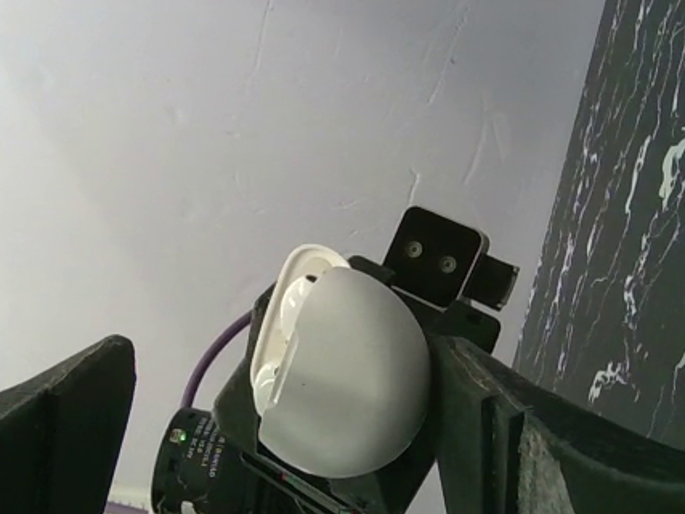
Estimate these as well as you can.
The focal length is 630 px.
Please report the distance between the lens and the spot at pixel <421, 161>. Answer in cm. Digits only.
68.1

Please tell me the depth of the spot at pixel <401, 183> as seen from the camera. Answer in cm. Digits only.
69.0

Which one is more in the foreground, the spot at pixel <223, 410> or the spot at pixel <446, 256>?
spot at pixel <223, 410>

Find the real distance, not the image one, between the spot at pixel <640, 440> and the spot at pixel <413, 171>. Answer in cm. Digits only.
61.2

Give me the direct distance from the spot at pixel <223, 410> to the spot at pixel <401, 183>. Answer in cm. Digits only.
50.3

